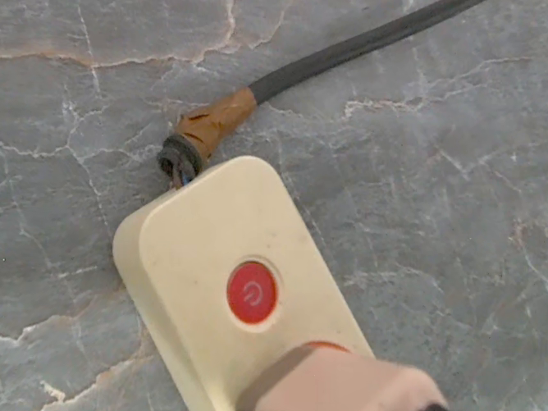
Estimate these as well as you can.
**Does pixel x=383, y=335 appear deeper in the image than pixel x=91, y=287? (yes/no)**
Yes.

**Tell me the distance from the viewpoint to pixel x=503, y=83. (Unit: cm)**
23.8

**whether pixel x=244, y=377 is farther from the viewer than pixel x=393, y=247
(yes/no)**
No.

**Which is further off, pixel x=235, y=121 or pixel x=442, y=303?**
pixel x=442, y=303

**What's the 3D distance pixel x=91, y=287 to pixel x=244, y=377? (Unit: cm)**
5.0

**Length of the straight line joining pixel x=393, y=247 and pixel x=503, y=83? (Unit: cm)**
8.4

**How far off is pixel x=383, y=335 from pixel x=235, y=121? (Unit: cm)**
8.4

